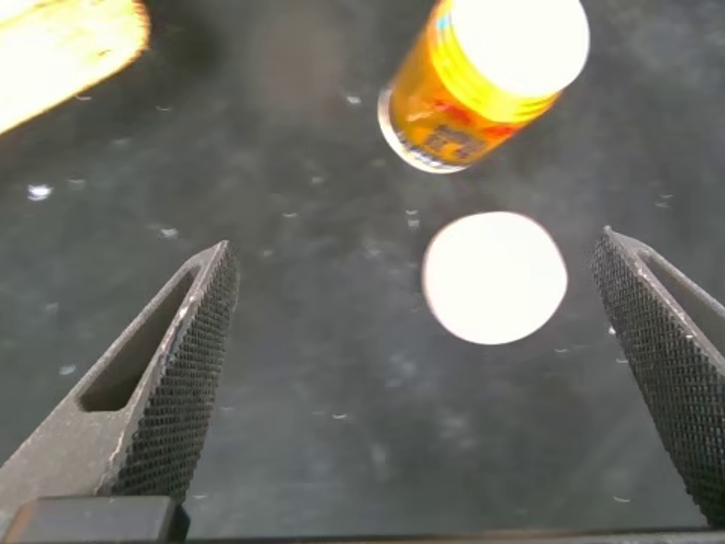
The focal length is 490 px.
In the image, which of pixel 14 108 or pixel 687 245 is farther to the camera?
pixel 687 245

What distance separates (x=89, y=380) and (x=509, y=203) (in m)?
0.25

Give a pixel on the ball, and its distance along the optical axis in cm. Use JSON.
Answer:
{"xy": [496, 278], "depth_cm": 23.7}

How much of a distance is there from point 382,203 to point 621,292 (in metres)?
0.17

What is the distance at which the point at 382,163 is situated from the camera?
0.27 m

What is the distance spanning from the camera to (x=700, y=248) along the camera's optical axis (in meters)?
0.32

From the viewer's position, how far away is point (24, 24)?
181 mm

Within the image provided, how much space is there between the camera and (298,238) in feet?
0.82

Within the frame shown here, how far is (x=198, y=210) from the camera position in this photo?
9.41 inches

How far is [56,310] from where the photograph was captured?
218mm

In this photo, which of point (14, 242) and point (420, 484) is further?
point (420, 484)

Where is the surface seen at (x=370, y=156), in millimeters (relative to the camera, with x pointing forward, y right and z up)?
(266, 5, 63)

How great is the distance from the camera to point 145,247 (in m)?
0.23

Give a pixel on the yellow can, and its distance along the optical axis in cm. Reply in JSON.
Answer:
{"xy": [484, 76], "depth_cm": 18.9}

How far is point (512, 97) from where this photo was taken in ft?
0.64

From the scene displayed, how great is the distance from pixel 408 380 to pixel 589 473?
0.12m

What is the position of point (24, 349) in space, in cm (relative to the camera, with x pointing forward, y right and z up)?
(21.2, -14.5, -3.3)

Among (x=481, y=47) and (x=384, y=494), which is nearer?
(x=481, y=47)

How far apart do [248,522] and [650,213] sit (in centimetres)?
29.8
